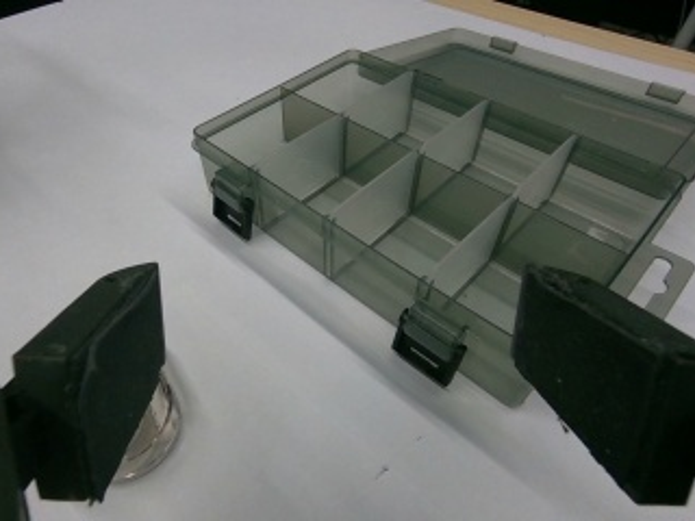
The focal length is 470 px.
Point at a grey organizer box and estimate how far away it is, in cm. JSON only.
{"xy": [455, 194], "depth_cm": 22.5}
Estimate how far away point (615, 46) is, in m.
0.393
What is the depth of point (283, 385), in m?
0.192
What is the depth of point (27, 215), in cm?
26.7
